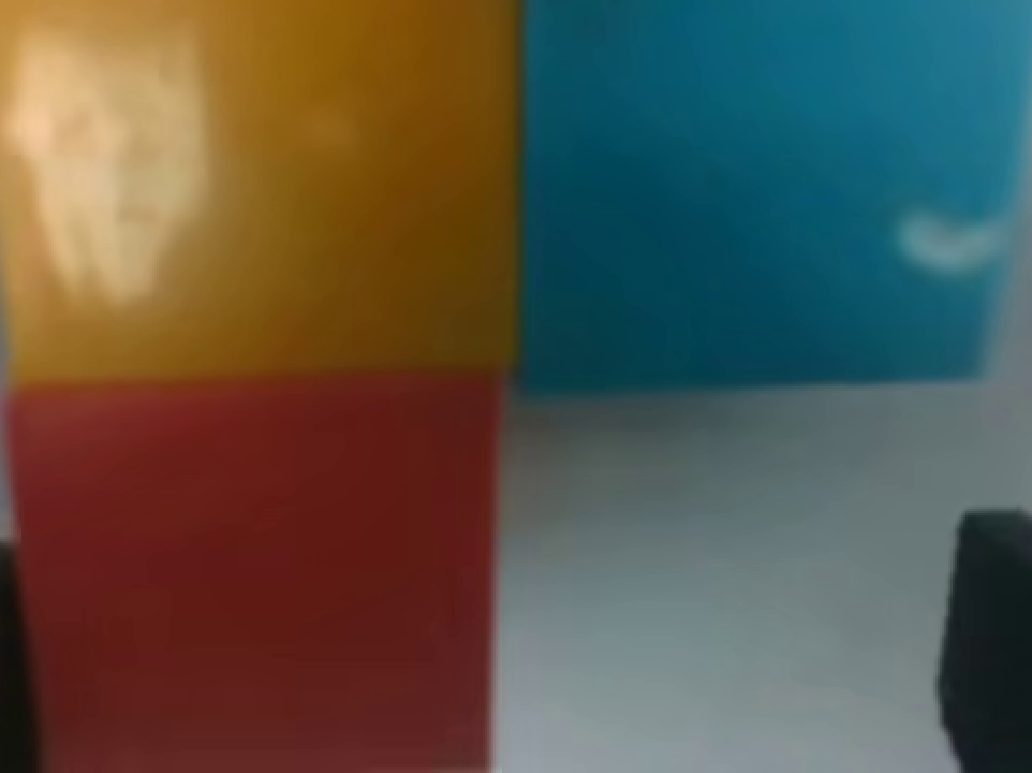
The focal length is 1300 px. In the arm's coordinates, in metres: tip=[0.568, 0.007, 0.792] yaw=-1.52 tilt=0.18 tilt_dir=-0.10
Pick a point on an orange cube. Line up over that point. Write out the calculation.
Orange cube: at (252, 106)
Spot straight below the gripper: (465, 584)
Offset right in the picture ≈ -0.018 m
Offset up in the picture ≈ 0.045 m
Picture right, in the arm's axes = (cos(yaw), sin(yaw)) = (cos(-1.52), sin(-1.52)) = (0.051, -0.999)
Picture up, in the arm's axes = (-sin(yaw), cos(yaw)) = (0.999, 0.051)
Move = offset right × picture right + offset up × picture up = -0.018 × (0.051, -0.999) + 0.045 × (0.999, 0.051) = (0.044, 0.020) m
Target = tip + move = (0.568, 0.007) + (0.044, 0.020) = (0.612, 0.027) m
Length of the move = √(0.044² + 0.020²) = 0.048 m
Already lined up (within 0.02 m)? 0.048 ≥ 0.02, so no
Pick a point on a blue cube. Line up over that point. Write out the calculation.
Blue cube: at (777, 129)
Spot straight below the gripper: (465, 584)
Offset right in the picture ≈ 0.023 m
Offset up in the picture ≈ 0.043 m
Picture right, in the arm's axes = (cos(yaw), sin(yaw)) = (cos(-1.52), sin(-1.52)) = (0.051, -0.999)
Picture up, in the arm's axes = (-sin(yaw), cos(yaw)) = (0.999, 0.051)
Move = offset right × picture right + offset up × picture up = 0.023 × (0.051, -0.999) + 0.043 × (0.999, 0.051) = (0.044, -0.021) m
Target = tip + move = (0.568, 0.007) + (0.044, -0.021) = (0.612, -0.014) m
Length of the move = √(0.044² + (-0.021)²) = 0.049 m
Already lined up (within 0.02 m)? 0.049 ≥ 0.02, so no
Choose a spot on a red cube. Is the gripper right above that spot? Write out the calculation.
Red cube: at (252, 572)
Spot straight below the gripper: (465, 584)
Offset right in the picture ≈ -0.019 m
Offset up in the picture ≈ 0.006 m
Picture right, in the arm's axes = (cos(yaw), sin(yaw)) = (cos(-1.52), sin(-1.52)) = (0.051, -0.999)
Picture up, in the arm's axes = (-sin(yaw), cos(yaw)) = (0.999, 0.051)
Move = offset right × picture right + offset up × picture up = -0.019 × (0.051, -0.999) + 0.006 × (0.999, 0.051) = (0.005, 0.019) m
Target = tip + move = (0.568, 0.007) + (0.005, 0.019) = (0.573, 0.026) m
Length of the move = √(0.005² + 0.019²) = 0.01965 m
Lined up (within 0.02 m)? 0.01965 < 0.02, so yes
